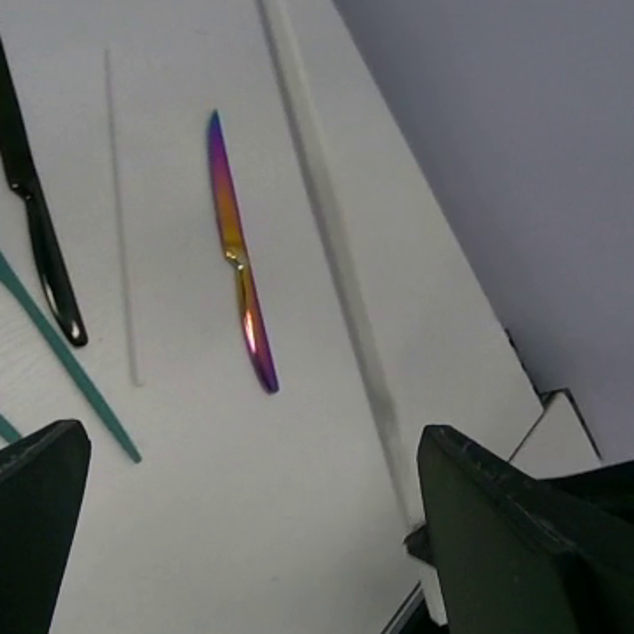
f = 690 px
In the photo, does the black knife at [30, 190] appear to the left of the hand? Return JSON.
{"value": true}
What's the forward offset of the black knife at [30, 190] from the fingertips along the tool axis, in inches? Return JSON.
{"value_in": 9.9}
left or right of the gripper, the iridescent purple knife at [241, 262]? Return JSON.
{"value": "left"}
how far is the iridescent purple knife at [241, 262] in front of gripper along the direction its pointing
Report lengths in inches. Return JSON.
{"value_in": 11.2}
